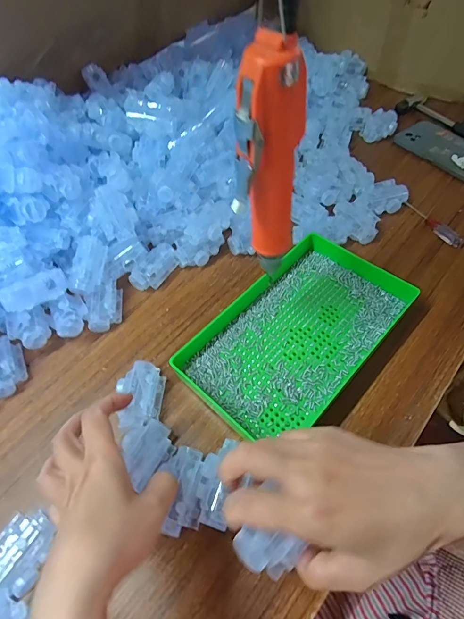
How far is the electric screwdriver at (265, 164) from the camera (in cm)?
27.0
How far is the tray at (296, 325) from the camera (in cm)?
39.3
